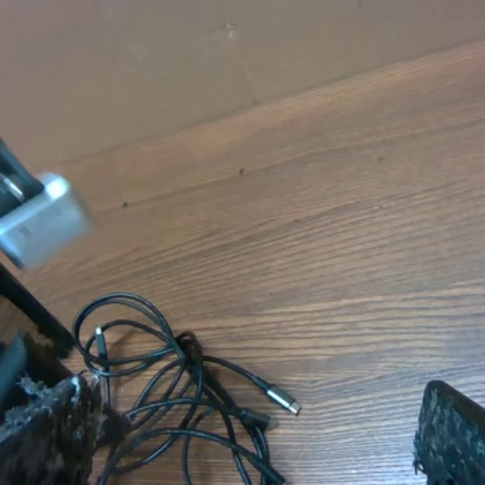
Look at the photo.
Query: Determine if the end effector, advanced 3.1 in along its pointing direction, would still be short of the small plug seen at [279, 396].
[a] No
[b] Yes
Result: b
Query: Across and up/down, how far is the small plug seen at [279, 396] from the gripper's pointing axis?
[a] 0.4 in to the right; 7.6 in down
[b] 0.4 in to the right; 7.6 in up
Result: a
